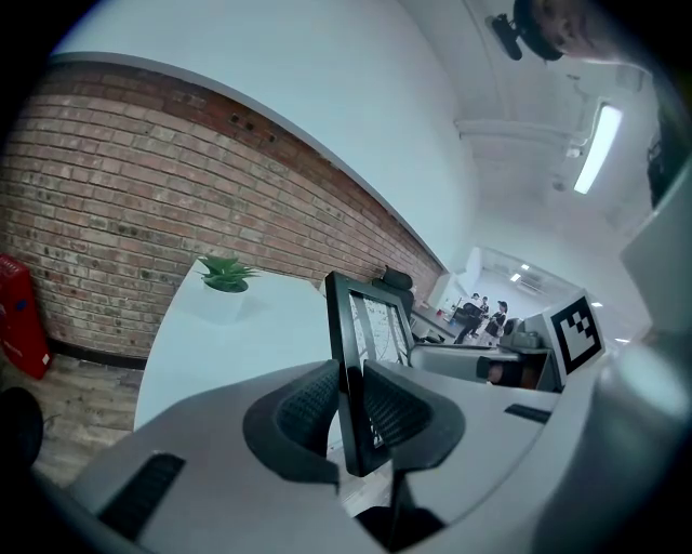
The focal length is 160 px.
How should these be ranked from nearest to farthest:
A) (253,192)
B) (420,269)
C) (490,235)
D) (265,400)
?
(265,400) < (253,192) < (420,269) < (490,235)

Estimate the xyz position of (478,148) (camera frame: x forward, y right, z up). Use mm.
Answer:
(1524, 1775, 1773)

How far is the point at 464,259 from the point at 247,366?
10.639 ft

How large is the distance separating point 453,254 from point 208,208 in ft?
9.66

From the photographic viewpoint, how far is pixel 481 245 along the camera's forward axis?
2408 mm

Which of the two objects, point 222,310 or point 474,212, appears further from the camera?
point 474,212

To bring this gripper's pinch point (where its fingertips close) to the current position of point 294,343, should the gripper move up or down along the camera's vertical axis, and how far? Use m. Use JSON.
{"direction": "down", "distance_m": 0.120}

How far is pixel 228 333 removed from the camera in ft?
1.06

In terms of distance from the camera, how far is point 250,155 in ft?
1.88

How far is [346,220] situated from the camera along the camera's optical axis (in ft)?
3.47

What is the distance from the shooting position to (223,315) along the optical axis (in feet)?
1.06

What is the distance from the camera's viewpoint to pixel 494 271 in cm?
438.7

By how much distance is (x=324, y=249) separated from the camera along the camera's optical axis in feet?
3.42

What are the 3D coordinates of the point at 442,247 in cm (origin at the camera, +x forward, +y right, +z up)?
(195.5, 123.6, 40.9)

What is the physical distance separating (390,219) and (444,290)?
2.06 m

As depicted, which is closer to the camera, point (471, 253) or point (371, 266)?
point (371, 266)

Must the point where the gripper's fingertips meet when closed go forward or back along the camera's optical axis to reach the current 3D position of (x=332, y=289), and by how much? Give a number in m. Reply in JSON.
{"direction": "forward", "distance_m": 0.021}

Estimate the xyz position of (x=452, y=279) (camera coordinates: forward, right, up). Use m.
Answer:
(2.721, 1.916, -0.024)

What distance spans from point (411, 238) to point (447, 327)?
3.250 feet

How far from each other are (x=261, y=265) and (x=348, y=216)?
63.0cm

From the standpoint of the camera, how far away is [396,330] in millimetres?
153

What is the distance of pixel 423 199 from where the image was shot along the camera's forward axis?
4.260 feet

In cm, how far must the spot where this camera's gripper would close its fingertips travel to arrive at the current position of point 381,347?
3.1

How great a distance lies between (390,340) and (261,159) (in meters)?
0.89

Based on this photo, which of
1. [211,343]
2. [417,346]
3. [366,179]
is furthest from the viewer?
[366,179]

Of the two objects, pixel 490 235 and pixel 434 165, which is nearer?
pixel 434 165

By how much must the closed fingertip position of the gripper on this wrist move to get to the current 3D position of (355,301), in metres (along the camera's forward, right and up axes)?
(0.026, -0.002, 0.034)
